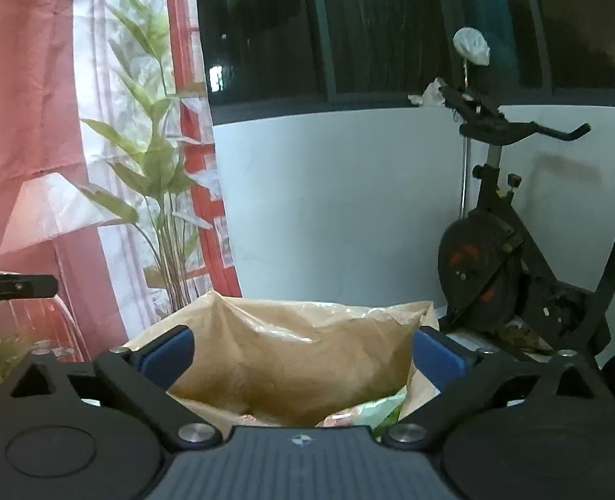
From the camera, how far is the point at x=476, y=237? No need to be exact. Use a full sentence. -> Measured from the camera, the point at x=476, y=237 is 1.3 metres away.
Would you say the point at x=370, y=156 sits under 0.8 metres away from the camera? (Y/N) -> N
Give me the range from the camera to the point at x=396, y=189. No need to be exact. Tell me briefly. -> The depth of the point at x=396, y=189 is 1.5 metres.
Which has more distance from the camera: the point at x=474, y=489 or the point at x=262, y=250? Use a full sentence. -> Out of the point at x=262, y=250 and the point at x=474, y=489, the one further from the camera is the point at x=262, y=250.
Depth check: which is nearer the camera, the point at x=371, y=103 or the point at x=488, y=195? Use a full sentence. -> When the point at x=371, y=103 and the point at x=488, y=195 are compared by distance to the camera, the closer is the point at x=488, y=195.
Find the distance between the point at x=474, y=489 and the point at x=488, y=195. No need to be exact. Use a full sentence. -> The vector from the point at x=474, y=489 to the point at x=488, y=195 has a length of 1.3 metres.
